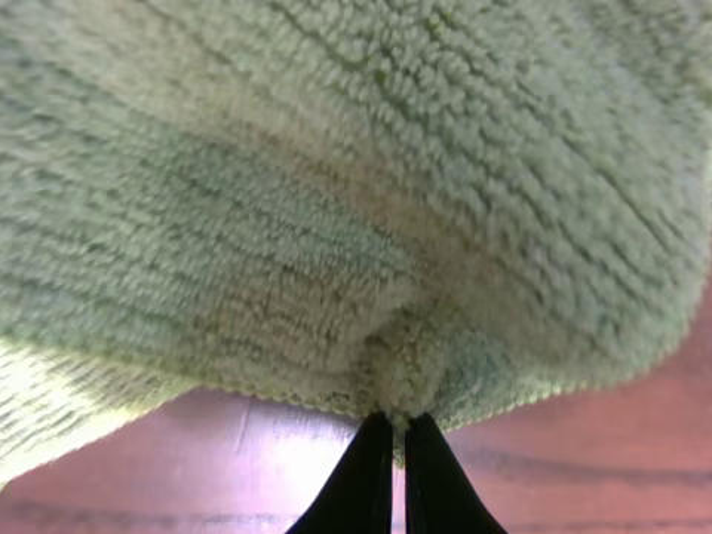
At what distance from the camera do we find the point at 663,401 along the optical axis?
0.101 m

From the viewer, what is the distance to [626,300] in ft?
0.288

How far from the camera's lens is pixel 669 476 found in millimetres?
110

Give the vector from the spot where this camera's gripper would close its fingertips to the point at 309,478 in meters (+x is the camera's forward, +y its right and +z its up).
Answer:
(0.008, -0.017, -0.011)

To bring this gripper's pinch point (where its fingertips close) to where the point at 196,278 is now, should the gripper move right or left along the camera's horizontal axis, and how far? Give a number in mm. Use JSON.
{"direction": "left", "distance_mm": 35}

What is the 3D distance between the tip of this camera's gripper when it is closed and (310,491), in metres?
0.024

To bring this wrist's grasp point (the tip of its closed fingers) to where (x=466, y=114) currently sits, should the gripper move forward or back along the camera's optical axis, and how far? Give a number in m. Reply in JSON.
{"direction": "back", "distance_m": 0.019}

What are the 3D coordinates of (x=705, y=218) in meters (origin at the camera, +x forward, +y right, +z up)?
(0.085, 0.066, 0.009)

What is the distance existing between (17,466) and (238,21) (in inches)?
3.62

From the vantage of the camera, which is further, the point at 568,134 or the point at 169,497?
the point at 169,497

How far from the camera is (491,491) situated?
0.108 meters

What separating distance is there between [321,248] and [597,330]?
5.5cm

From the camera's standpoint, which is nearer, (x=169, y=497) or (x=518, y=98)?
(x=518, y=98)

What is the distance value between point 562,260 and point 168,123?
0.228 feet

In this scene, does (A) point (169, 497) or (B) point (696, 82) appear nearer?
(B) point (696, 82)

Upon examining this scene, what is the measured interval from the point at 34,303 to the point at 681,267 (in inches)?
4.58

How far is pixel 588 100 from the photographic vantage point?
0.249 feet

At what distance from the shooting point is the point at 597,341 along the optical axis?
0.298ft

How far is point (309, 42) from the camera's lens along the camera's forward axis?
0.237 feet

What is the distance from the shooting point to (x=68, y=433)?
0.316 feet

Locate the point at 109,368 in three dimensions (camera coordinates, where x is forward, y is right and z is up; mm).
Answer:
(91, -45, -19)

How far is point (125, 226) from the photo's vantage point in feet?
0.273

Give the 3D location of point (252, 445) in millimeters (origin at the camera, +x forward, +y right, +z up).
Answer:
(99, -21, -36)

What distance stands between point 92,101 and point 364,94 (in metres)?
0.041

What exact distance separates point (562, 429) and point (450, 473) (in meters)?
0.049
